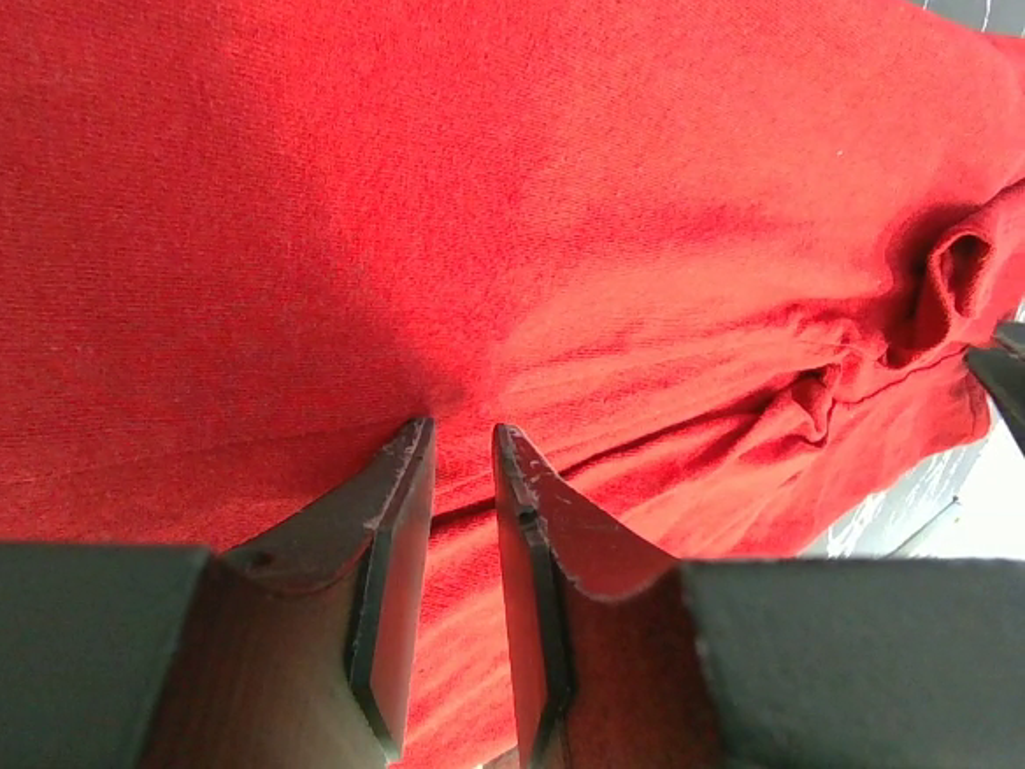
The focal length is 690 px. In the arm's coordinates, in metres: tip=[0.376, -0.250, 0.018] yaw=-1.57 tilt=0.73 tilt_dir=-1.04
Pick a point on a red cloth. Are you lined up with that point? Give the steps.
Red cloth: at (660, 199)
Spot straight below the gripper: (451, 438)
Error right in the image ~ 0.055 m
Error up in the image ~ 0.045 m
Image right, in the arm's axes = (cos(yaw), sin(yaw)) = (cos(-1.57), sin(-1.57)) = (0.001, -1.000)
Image up, in the arm's axes = (-sin(yaw), cos(yaw)) = (1.000, 0.001)
Move = error right * image right + error up * image up = 0.055 * (0.001, -1.000) + 0.045 * (1.000, 0.001) = (0.045, -0.055) m
New position = tip + move = (0.376, -0.250) + (0.045, -0.055) = (0.421, -0.305) m
Distance to move = sqrt(0.045**2 + (-0.055)**2) = 0.071 m
Lined up (within 0.02 m)? 0.071 >= 0.02, so no
